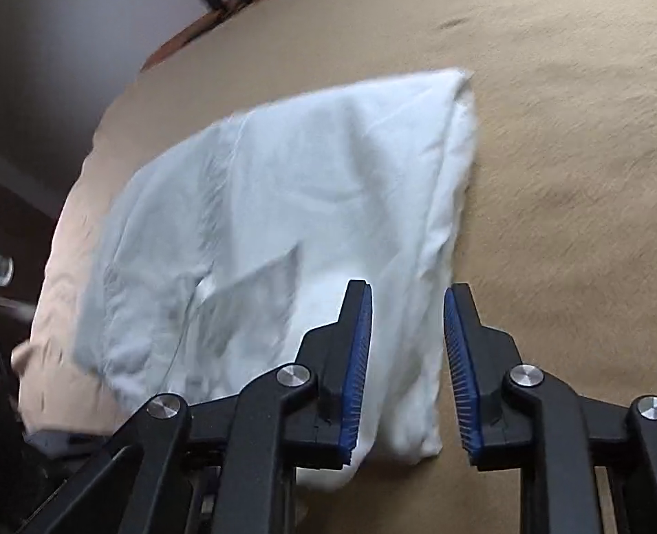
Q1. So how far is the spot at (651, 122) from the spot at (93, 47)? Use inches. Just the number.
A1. 35.1

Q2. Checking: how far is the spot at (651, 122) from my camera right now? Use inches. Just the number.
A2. 5.4

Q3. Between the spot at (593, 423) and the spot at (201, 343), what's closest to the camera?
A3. spot at (593, 423)

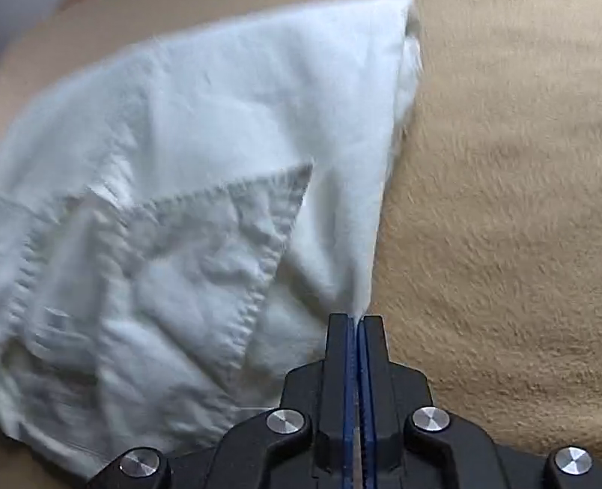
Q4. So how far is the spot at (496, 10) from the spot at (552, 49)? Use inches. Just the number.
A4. 1.7

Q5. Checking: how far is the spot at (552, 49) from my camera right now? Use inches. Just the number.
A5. 7.0

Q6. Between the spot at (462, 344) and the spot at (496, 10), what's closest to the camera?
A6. spot at (462, 344)

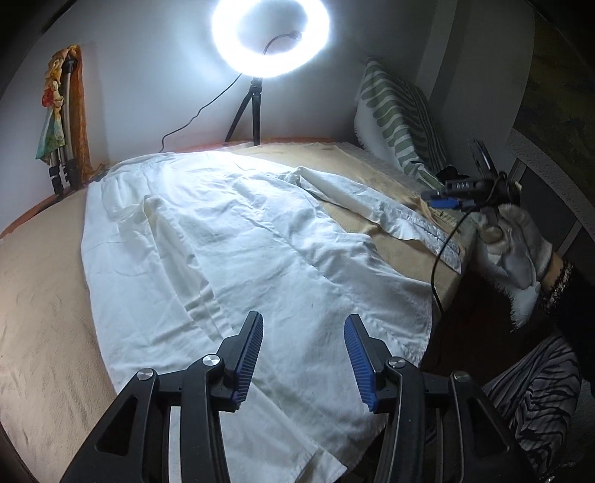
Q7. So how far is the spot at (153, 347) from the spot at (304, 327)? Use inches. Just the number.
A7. 5.4

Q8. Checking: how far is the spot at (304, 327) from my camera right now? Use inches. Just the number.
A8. 7.9

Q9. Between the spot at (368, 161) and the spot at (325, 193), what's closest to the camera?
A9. spot at (325, 193)

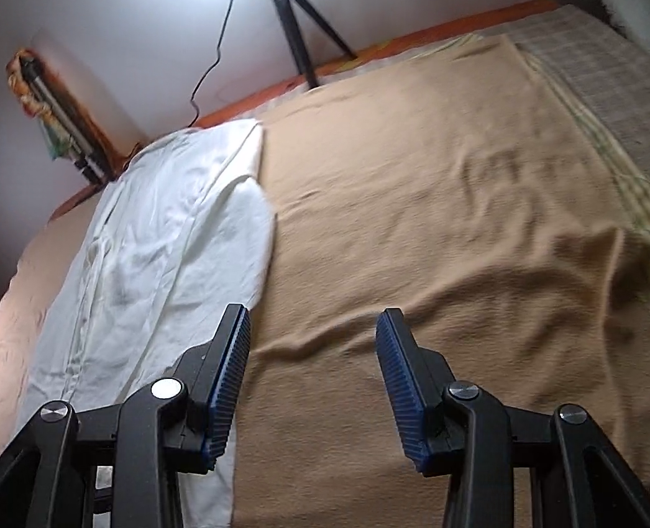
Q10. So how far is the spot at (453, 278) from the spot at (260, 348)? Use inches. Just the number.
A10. 5.8

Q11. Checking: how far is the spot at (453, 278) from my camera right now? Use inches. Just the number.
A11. 9.4

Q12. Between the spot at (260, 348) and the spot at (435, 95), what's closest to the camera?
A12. spot at (260, 348)

